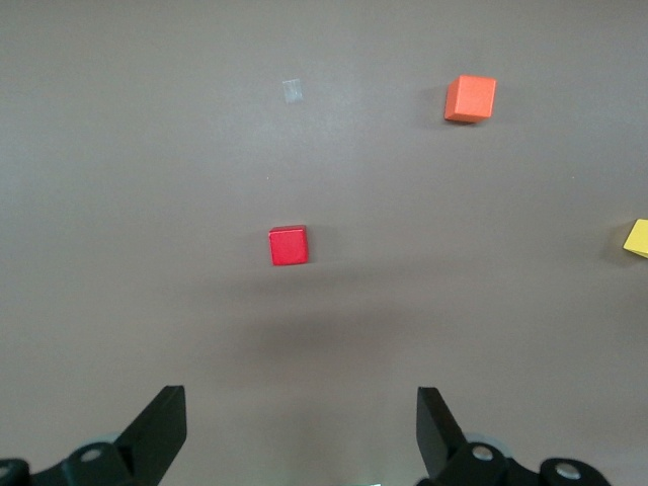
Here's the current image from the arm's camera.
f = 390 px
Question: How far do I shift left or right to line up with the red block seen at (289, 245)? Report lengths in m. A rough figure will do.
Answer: 0.04 left

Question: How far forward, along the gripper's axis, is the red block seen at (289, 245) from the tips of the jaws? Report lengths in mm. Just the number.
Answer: 383

